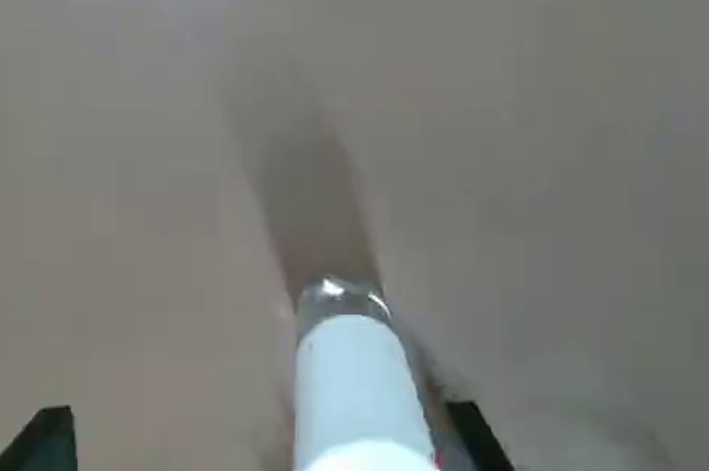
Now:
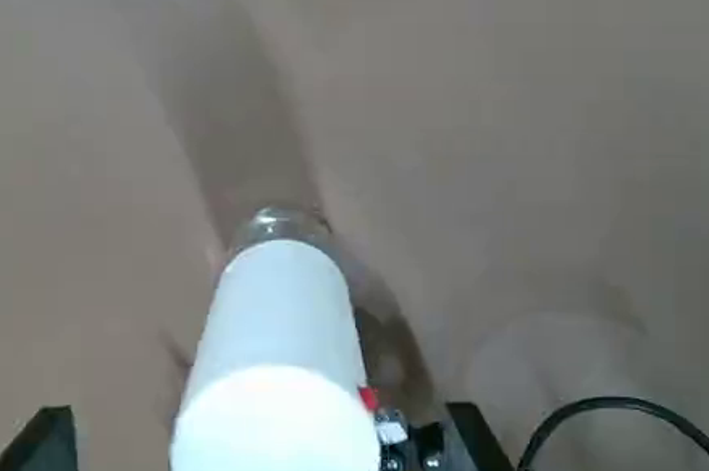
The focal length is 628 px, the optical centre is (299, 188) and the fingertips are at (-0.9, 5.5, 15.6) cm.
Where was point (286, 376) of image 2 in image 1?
[381, 449]
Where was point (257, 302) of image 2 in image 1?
[349, 380]
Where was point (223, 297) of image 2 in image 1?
[313, 369]
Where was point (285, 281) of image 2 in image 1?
[362, 357]
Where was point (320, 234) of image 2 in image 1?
[383, 308]
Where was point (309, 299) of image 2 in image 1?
[387, 377]
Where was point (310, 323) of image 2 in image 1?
[392, 401]
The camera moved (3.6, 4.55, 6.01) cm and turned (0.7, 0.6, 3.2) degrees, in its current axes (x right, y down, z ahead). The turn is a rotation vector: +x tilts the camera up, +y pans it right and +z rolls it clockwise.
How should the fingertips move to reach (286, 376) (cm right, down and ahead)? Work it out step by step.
In image 1: (381, 449)
Lens distortion: small
With the camera's turn undone = (381, 449) rotated by (-0.7, -0.6, -3.2) degrees = (389, 453)
Parallax in x = 389 - 286 = 103 px
Pixels from centre = 389 - 299 = 90 px
Depth = (focal length * move right - pixels from centre * move ahead) / parallax = (628 * 3.6 - 90 * 6.01) / 103 = (2260.8 - 540.9) / 103 = 1719.9 / 103 = 16.7 cm
Right of the camera = (x - centre x) * depth / focal length = (286 - 299) * 16.7 / 628 = -0.3 cm
Down from the camera = (y - centre y) * depth / focal length = (376 - 188) * 16.7 / 628 = 5.0 cm
From the fingertips = (right, down, depth) - fingertips = (-0.3, 5.0, 16.7) - (-0.9, 5.5, 15.6) = (0.6, -0.5, 1.1) cm
Between the fingers? maybe
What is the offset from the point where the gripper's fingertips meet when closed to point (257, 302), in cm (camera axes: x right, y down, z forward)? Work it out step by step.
In image 1: (349, 380)
Lens distortion: small
With the camera's turn undone = (349, 380) rotated by (-0.7, -0.6, -3.2) degrees = (353, 385)
Parallax in x = 353 - 257 = 96 px
Pixels from centre = 353 - 299 = 54 px
Depth = (focal length * move right - pixels from centre * move ahead) / parallax = (628 * 3.6 - 54 * 6.01) / 96 = (2260.8 - 324.54) / 96 = 1936.26 / 96 = 20.2 cm
Right of the camera = (x - centre x) * depth / focal length = (257 - 299) * 20.2 / 628 = -1.4 cm
Down from the camera = (y - centre y) * depth / focal length = (302 - 188) * 20.2 / 628 = 3.7 cm
From the fingertips = (right, down, depth) - fingertips = (-1.4, 3.7, 20.2) - (-0.9, 5.5, 15.6) = (-0.5, -1.8, 4.6) cm
Between the fingers? no
